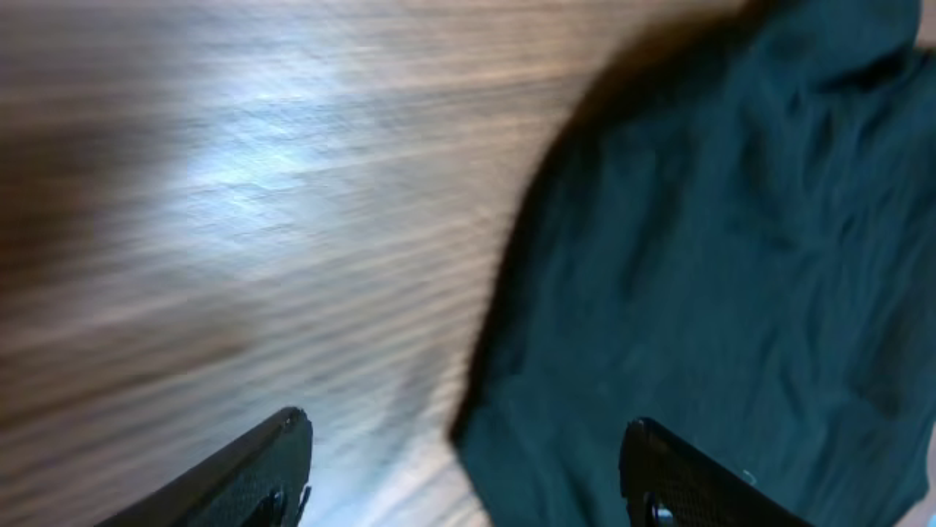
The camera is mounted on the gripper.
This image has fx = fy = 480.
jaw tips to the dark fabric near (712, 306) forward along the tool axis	0.119 metres
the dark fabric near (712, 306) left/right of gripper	right
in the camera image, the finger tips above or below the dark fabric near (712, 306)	below
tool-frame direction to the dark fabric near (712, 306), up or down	down
